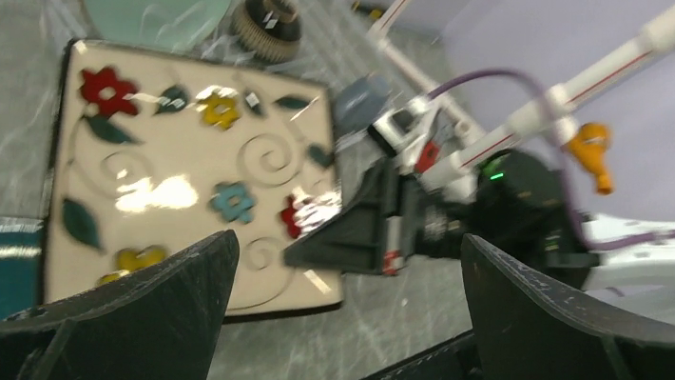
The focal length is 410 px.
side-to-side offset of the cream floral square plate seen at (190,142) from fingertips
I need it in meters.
0.134 meters left
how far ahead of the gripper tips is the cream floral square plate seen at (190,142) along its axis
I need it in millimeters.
155 millimeters
